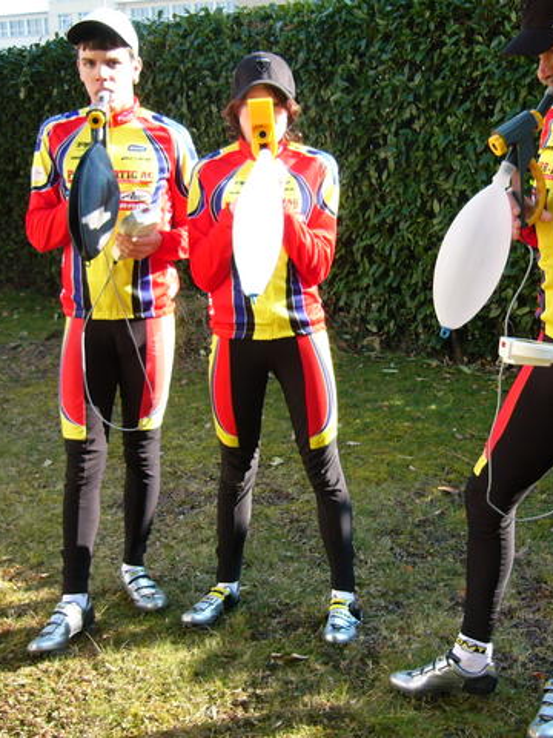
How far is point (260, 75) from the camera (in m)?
2.619
